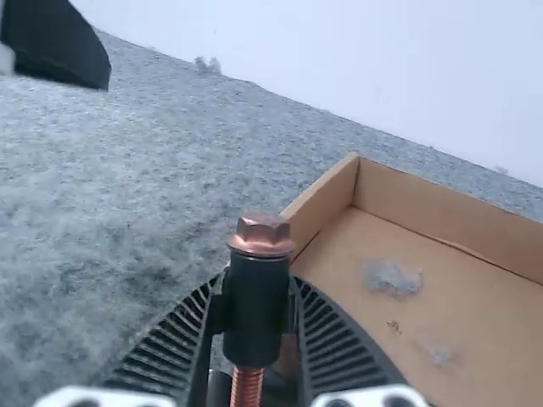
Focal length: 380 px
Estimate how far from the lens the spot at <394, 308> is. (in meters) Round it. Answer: It's about 0.21 meters away.
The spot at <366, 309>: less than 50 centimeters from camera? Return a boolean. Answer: true
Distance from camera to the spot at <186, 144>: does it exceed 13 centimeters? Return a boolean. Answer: true
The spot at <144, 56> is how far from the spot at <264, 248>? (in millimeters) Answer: Looks like 449 millimeters.
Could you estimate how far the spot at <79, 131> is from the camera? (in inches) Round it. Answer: The spot at <79, 131> sits about 12 inches away.
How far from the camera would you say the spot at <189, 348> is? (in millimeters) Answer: 89 millimeters from the camera.
